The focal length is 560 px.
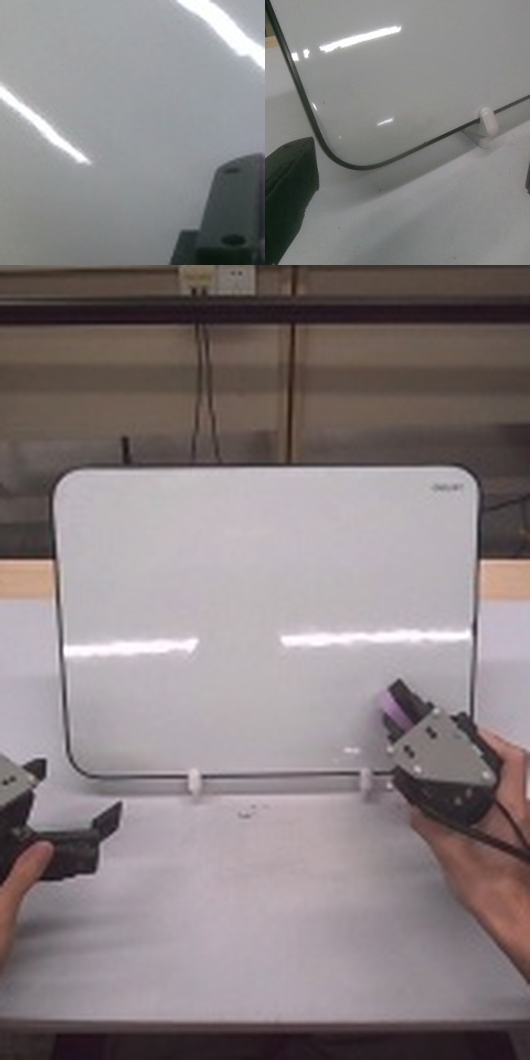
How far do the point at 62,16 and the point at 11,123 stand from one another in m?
0.033

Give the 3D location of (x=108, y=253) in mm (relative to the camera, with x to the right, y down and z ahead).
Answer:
(-6, 32, 153)

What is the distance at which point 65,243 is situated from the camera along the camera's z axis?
0.156 m

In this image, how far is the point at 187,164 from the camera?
0.152 meters

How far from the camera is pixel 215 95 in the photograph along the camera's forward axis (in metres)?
0.154

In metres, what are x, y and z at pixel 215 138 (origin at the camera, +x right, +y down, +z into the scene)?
(0.023, 0.002, 0.152)

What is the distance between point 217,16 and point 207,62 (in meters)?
0.014

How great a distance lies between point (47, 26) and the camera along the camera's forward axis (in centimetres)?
16.9

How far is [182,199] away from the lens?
0.496ft

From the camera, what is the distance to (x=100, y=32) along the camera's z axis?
0.542ft

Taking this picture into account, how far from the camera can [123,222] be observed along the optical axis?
0.504 feet

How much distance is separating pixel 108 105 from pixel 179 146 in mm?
23

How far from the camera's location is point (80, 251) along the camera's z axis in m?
0.155

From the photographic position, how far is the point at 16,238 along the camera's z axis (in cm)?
15.9

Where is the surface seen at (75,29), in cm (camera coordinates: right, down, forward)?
(-1.5, -2.9, 16.7)
